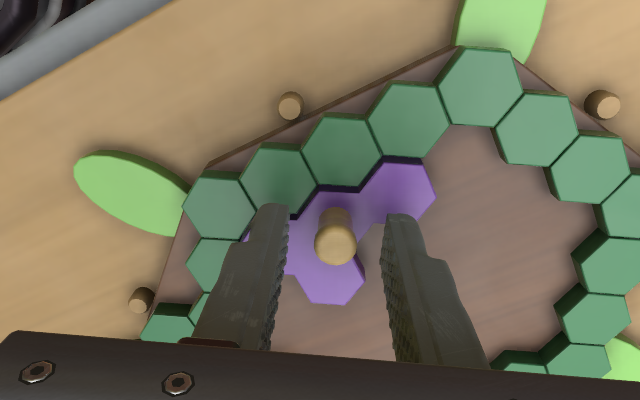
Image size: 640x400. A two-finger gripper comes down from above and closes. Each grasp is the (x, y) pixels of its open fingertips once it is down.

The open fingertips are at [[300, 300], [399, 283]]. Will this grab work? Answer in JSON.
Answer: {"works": false, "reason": "misses"}

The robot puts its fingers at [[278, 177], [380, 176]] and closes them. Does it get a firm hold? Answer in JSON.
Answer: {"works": false, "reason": "slips"}

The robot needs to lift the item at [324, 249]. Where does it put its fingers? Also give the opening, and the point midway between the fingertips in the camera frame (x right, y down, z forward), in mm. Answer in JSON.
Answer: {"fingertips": [[287, 225], [384, 225]], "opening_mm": 36, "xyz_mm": [6, 9, 172]}

